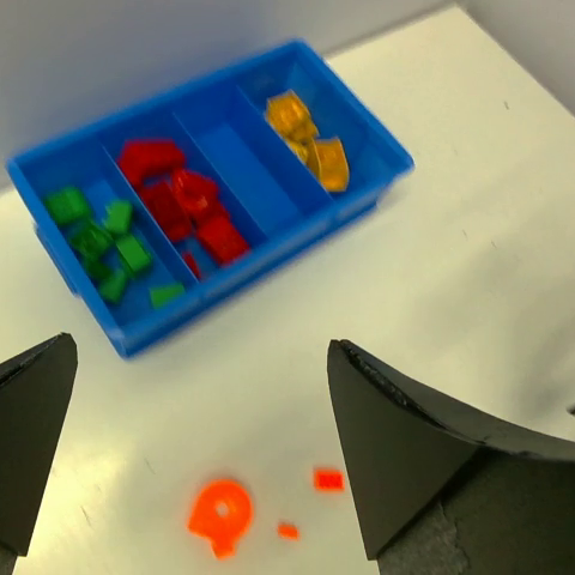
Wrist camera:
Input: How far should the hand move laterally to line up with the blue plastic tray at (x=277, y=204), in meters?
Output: Right: 0.067 meters
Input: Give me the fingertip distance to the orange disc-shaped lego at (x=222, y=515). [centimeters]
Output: 29.8 centimeters
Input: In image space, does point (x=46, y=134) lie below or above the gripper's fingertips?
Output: Above
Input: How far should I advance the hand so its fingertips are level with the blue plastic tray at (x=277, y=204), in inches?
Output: 13.0 inches
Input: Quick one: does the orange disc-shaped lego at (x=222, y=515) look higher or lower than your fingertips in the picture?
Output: Lower
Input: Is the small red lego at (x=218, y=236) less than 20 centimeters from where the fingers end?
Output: Nope
